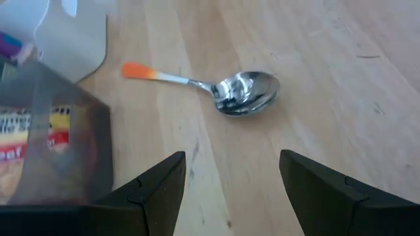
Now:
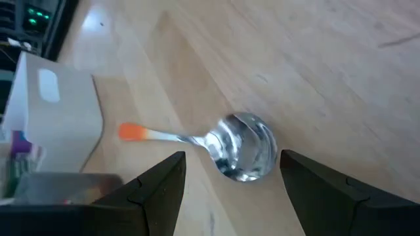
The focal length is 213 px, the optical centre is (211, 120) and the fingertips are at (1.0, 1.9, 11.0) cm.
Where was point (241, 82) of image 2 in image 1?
[256, 54]
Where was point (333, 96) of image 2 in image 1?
[321, 78]
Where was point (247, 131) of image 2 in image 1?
[260, 78]
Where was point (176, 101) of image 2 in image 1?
[192, 54]
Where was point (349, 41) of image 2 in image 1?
[340, 48]
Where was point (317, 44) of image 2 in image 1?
[319, 44]
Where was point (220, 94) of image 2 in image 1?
[236, 58]
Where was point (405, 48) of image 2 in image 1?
[372, 63]
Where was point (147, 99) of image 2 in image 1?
[164, 48]
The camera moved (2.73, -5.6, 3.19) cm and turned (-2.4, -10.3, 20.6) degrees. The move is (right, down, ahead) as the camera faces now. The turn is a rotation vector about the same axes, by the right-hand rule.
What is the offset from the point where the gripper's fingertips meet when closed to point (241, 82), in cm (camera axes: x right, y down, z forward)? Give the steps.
In image 1: (256, 54)
Lens distortion: small
Without the rotation = (256, 54) rotated by (2.4, 10.3, -20.6) degrees = (268, 21)
Shift in y = 21 - 82 = -61 px
Pixels from centre = 21 - 120 = -99 px
Depth = (focal length * move down - pixels from centre * move ahead) / shift = (213 * (-5.6) - (-99) * 3.19) / (-61) = (-1192.8 - (-315.81)) / (-61) = -876.99 / (-61) = 14.4 cm
Right of the camera = (x - centre x) * depth / focal length = (241 - 211) * 14.4 / 213 = 2.0 cm
Down from the camera = (y - centre y) * depth / focal length = (82 - 120) * 14.4 / 213 = -2.6 cm
From the fingertips = (right, down, depth) - fingertips = (2.0, -2.6, 14.4) - (1.0, 1.9, 11.0) = (1.0, -4.5, 3.4) cm
Is that point where the fingertips would close? no
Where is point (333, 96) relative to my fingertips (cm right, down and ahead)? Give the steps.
In image 1: (321, 78)
Lens distortion: small
Without the rotation = (321, 78) rotated by (2.4, 10.3, -20.6) degrees = (349, 15)
Shift in y = 15 - 96 = -81 px
Pixels from centre = 15 - 120 = -105 px
Depth = (focal length * move down - pixels from centre * move ahead) / shift = (213 * (-5.6) - (-105) * 3.19) / (-81) = (-1192.8 - (-334.95)) / (-81) = -857.85 / (-81) = 10.6 cm
Right of the camera = (x - centre x) * depth / focal length = (333 - 211) * 10.6 / 213 = 6.1 cm
Down from the camera = (y - centre y) * depth / focal length = (96 - 120) * 10.6 / 213 = -1.2 cm
From the fingertips = (right, down, depth) - fingertips = (6.1, -1.2, 10.6) - (1.0, 1.9, 11.0) = (5.1, -3.1, -0.4) cm
Is that point where the fingertips would close? no
